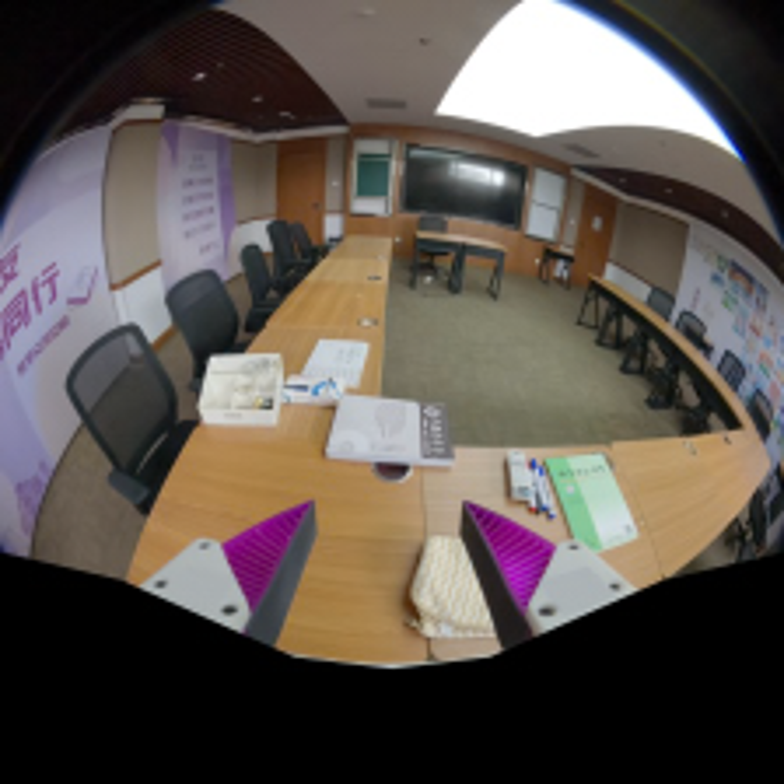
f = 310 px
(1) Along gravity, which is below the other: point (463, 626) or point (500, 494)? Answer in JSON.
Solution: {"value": "point (500, 494)"}
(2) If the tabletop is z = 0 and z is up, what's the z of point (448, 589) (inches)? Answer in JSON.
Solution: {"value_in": 1.2}
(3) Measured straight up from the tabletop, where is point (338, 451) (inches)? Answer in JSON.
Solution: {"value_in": 0.8}
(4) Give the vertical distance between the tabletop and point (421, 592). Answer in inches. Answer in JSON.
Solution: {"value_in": 1.5}
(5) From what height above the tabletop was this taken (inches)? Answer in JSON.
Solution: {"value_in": 21.1}
